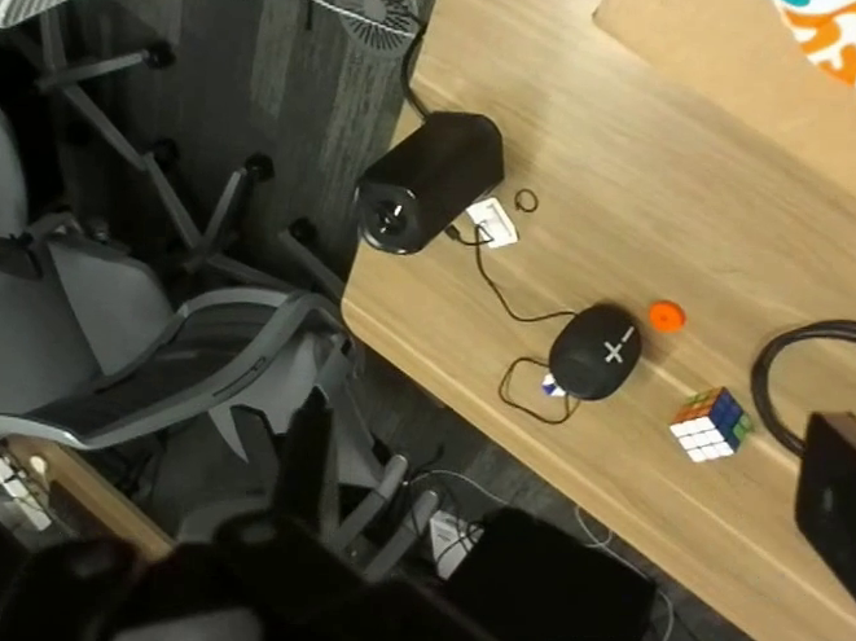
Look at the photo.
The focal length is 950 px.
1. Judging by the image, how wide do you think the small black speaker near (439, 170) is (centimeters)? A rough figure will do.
11 centimeters, roughly.
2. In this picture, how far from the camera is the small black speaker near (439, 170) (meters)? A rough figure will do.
About 1.06 meters from the camera.
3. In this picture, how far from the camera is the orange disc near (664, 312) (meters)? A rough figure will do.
Close to 1.11 meters.
